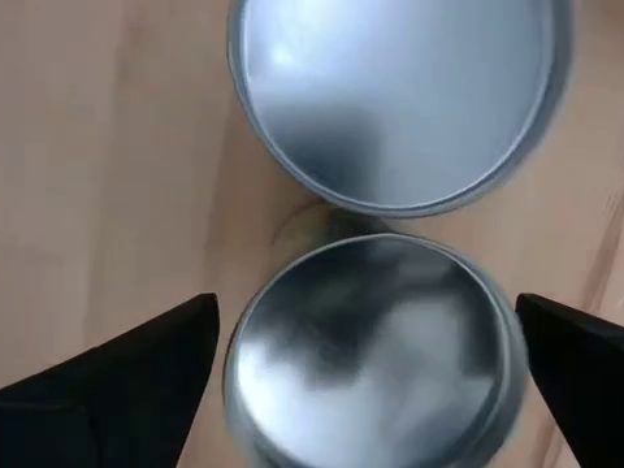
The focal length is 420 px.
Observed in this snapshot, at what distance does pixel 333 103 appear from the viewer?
0.252 ft

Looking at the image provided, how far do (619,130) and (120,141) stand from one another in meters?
0.210

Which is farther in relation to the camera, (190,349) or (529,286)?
(529,286)

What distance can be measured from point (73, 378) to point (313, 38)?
68 mm

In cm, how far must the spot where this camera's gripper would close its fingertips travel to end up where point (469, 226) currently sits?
9.3

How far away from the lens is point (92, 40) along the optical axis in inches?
6.38

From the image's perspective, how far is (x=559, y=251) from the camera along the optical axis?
0.186m

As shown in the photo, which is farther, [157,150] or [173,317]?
[157,150]

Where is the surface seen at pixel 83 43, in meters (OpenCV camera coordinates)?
(-0.086, -0.072, 0.162)

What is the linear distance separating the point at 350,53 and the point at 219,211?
0.112 meters

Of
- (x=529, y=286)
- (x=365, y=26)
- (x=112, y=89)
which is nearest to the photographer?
(x=365, y=26)

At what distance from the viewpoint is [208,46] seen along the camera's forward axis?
164 mm

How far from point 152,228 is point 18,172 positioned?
5.4 centimetres

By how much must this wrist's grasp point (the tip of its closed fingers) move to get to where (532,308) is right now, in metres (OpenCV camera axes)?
(0.036, -0.001, -0.012)

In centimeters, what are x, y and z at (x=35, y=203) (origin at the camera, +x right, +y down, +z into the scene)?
(-10.9, -1.2, 17.1)

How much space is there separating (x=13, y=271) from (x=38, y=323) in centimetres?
2.4

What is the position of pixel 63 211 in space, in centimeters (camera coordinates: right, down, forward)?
(-9.9, -0.9, 17.2)

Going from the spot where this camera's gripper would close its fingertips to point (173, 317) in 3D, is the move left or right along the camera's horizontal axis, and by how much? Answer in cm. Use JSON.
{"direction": "left", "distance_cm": 4.5}

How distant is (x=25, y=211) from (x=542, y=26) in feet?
0.609

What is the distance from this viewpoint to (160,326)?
3.33 inches

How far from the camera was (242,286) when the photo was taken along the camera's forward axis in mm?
181

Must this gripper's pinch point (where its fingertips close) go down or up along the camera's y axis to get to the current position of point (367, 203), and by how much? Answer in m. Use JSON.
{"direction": "up", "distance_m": 0.025}

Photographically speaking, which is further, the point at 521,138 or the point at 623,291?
the point at 623,291

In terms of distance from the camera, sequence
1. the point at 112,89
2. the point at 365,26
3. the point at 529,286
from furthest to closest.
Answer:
the point at 529,286
the point at 112,89
the point at 365,26

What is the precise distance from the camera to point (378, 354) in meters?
0.091

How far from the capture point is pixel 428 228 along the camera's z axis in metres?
0.180

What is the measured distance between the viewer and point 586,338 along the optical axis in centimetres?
7.8
